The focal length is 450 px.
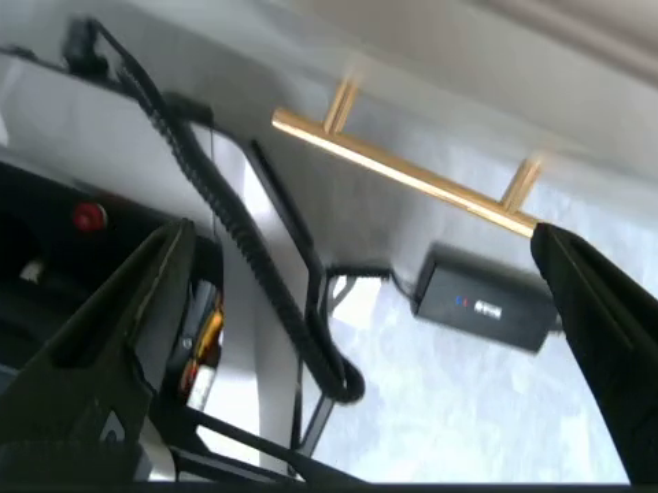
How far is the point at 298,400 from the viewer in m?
0.526

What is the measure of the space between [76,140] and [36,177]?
67 millimetres

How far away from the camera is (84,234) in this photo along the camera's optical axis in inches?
19.70

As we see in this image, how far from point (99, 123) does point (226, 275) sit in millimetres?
198

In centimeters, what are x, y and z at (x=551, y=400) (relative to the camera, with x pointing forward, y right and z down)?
(79.1, 39.5, 27.4)

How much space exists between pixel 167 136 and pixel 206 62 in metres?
0.275

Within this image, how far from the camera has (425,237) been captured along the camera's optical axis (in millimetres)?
717

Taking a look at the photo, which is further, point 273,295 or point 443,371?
point 443,371

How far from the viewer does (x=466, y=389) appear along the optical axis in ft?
2.625

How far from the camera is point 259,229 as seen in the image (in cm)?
45.8

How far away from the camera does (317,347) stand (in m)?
0.504

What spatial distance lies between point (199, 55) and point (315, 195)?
26.2 cm

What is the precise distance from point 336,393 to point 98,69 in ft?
1.411

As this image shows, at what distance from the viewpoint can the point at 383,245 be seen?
73.1 centimetres

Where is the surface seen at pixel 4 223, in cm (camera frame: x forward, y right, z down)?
(50.4, -36.2, -2.5)

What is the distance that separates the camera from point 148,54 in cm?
64.2

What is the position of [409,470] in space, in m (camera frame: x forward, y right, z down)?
(0.883, 0.158, 0.442)

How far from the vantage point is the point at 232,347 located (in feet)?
1.613

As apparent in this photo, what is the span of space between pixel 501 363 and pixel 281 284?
0.492 m

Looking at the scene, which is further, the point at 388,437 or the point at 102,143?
the point at 388,437

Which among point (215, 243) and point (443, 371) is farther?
point (443, 371)
